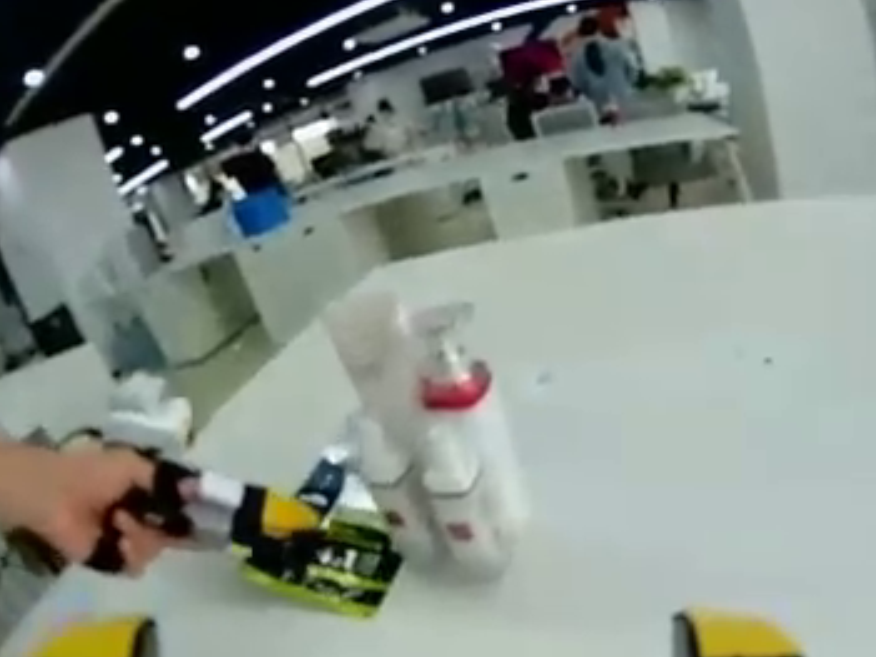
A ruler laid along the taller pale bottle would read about 9.0 cm.
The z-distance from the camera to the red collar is 29.1 cm.
